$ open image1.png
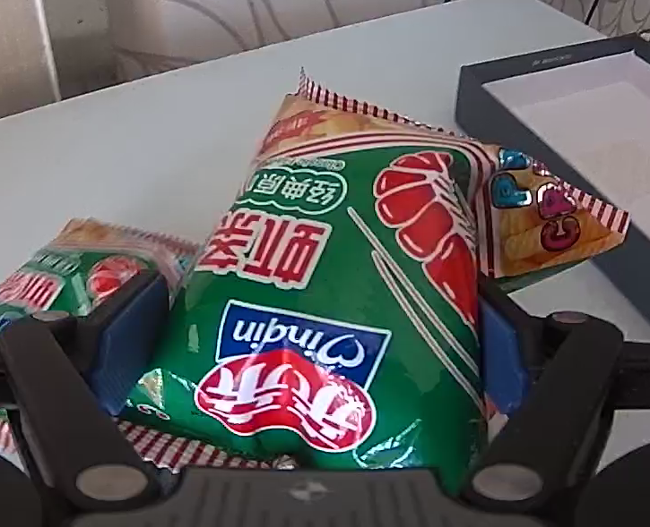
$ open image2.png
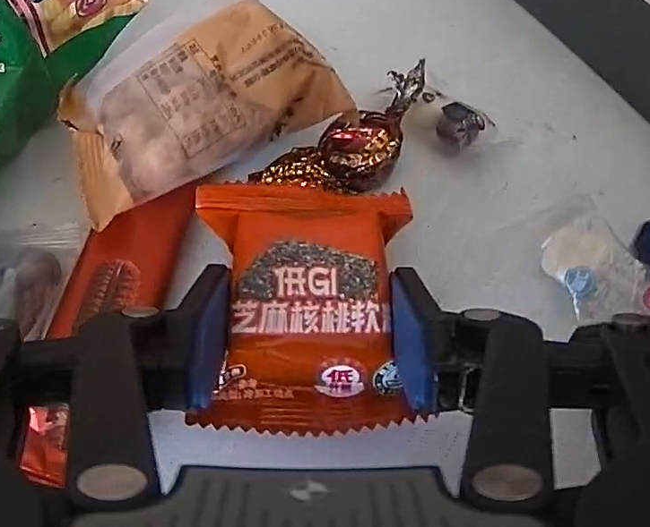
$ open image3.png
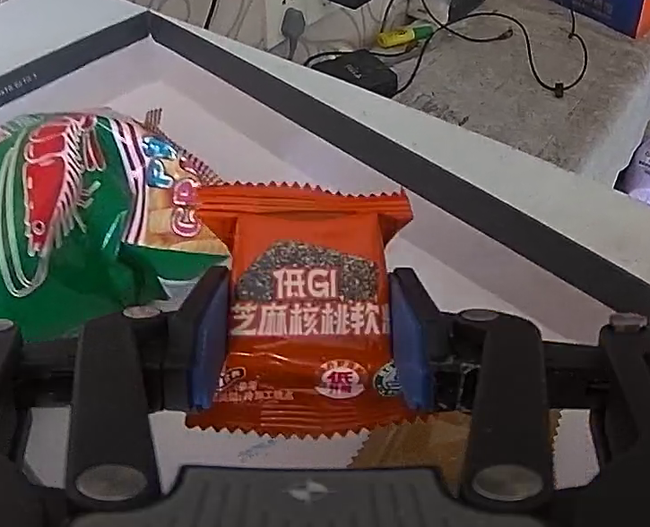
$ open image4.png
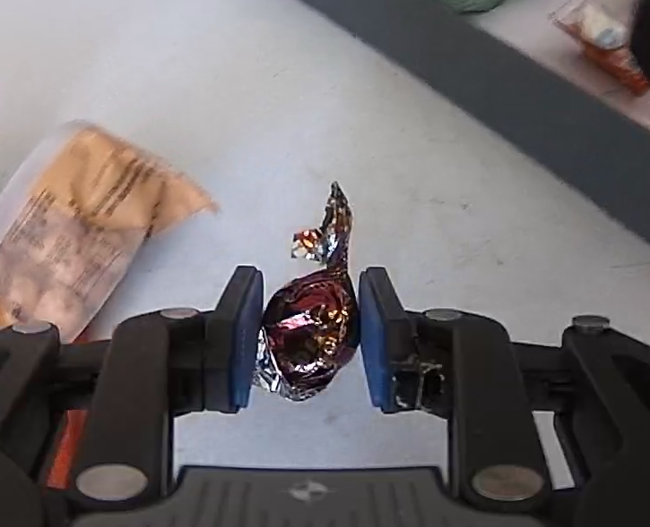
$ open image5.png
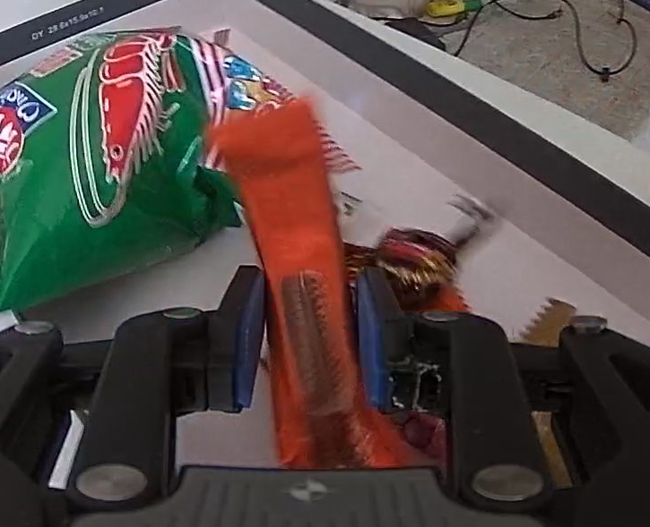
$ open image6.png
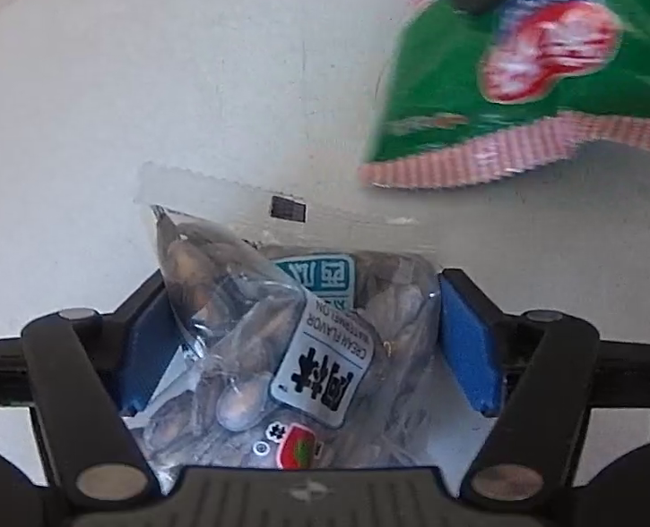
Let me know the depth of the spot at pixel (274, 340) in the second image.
13.8 centimetres

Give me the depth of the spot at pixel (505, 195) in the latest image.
20.0 centimetres

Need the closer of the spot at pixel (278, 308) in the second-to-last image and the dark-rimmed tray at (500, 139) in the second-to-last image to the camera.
the spot at pixel (278, 308) in the second-to-last image

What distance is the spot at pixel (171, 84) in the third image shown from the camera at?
33.8 centimetres

